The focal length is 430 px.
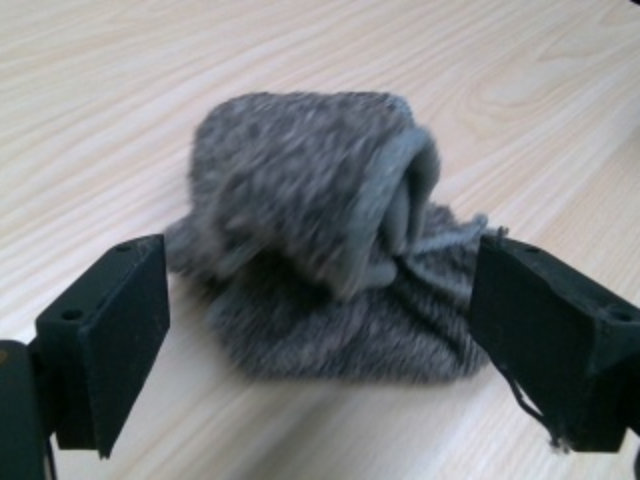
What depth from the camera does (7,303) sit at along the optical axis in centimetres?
14.1

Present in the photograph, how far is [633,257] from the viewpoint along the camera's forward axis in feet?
0.68

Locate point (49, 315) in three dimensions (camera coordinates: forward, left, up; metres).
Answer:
(0.064, 0.043, -0.012)

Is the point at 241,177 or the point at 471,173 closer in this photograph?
the point at 241,177

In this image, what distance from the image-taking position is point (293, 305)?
0.14 m

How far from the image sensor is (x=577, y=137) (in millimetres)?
251

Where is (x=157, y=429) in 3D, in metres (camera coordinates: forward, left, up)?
(0.130, 0.051, -0.059)

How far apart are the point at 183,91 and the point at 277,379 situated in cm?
15.2

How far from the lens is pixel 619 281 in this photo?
0.650 feet

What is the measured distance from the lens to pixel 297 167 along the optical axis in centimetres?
11.6

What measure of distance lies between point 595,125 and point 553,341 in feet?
0.76

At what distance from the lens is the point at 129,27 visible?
0.777ft

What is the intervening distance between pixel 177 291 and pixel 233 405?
0.05 metres

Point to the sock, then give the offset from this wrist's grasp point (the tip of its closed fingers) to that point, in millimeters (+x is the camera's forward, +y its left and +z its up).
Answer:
(321,241), offset (3, 1, 6)

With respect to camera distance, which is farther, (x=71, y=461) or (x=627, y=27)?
(x=627, y=27)

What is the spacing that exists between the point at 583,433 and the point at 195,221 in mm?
113

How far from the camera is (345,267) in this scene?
117mm

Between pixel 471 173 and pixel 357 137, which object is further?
pixel 471 173
